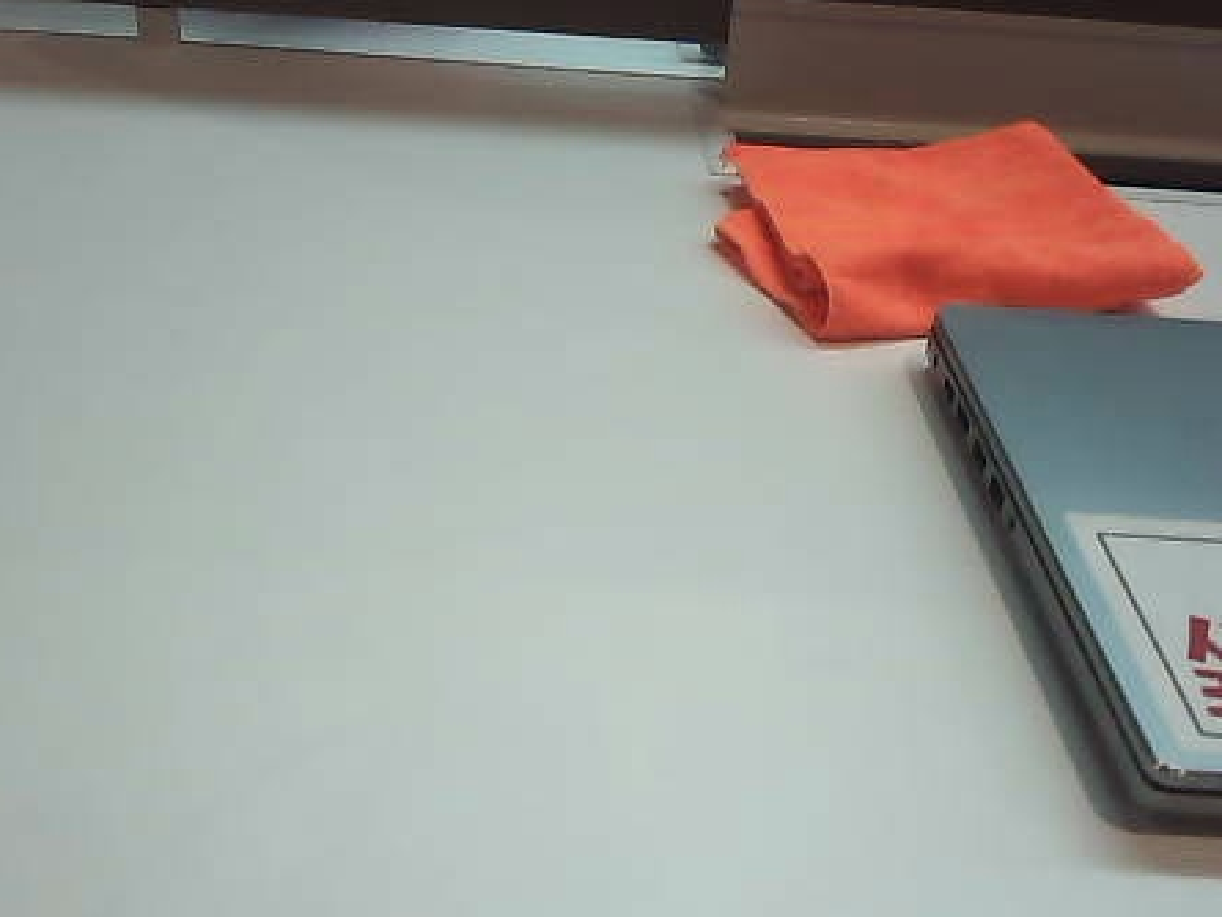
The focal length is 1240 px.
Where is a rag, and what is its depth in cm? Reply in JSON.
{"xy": [948, 226], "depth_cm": 52.2}
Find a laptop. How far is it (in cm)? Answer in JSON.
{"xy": [1209, 564], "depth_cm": 32.9}
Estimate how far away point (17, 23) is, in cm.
72.9
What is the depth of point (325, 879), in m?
0.26
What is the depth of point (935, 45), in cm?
66.6
